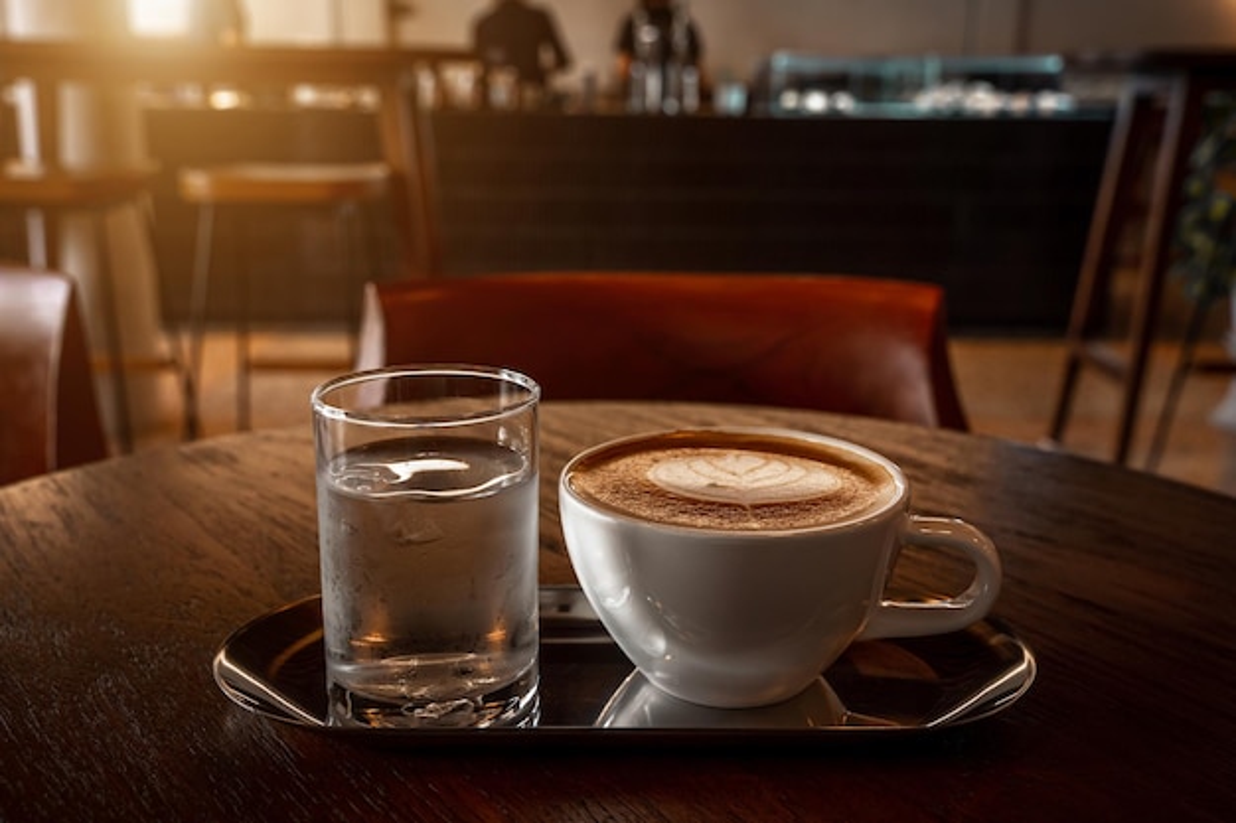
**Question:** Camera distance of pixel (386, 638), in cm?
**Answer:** 58.3

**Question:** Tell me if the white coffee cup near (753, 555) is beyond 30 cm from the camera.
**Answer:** yes

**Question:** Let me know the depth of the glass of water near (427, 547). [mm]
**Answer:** 583

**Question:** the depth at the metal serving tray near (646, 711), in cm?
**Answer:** 58.6

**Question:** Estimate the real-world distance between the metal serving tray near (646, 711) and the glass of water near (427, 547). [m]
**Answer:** 0.088

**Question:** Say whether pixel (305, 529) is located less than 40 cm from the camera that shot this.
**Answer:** no

